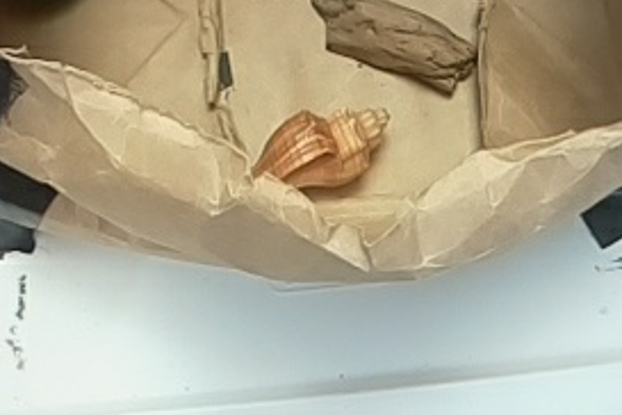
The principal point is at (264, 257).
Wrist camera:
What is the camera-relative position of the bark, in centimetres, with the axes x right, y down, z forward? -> 5.2, -8.7, 29.3
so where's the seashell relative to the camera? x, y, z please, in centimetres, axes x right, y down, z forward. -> 2.1, -3.9, 26.6
